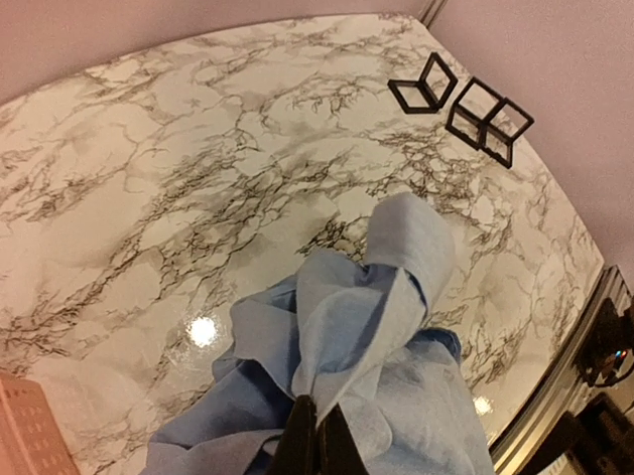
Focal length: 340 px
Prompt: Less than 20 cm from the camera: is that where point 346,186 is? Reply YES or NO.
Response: NO

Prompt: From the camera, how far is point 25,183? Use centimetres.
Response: The distance from the camera to point 25,183 is 29.6 cm.

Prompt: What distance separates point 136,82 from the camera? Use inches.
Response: Seen from the camera, point 136,82 lies at a depth of 15.4 in.

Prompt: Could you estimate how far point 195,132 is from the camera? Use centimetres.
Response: The distance from the camera to point 195,132 is 38.4 cm.

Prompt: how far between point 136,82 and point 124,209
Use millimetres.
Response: The segment joining point 136,82 and point 124,209 has a length of 199 mm.

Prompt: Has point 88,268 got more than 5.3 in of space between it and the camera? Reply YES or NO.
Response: YES

